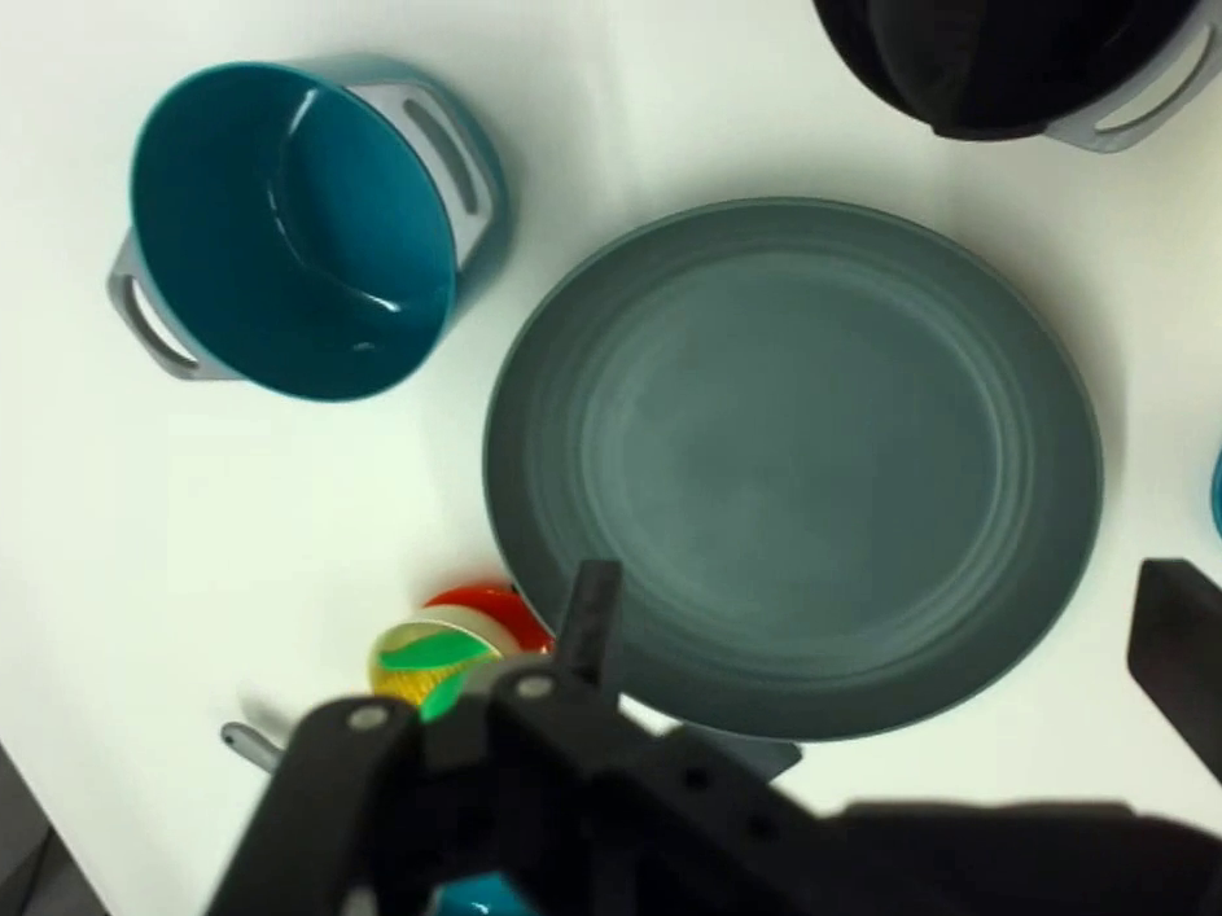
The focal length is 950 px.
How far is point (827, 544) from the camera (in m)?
0.429
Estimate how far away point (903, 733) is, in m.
0.490
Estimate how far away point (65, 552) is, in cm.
52.1
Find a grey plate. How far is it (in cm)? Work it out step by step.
Location: (791, 429)
Edges: (574, 269), (1015, 664)
Span in the image = sqrt((1015 - 574)**2 + (664 - 269)**2) = 592 px
Physical span ~ 25.1 cm
Distance from the camera = focal length * physical span / span in the image = 950 * 25.1 / 592 = 40.3 cm
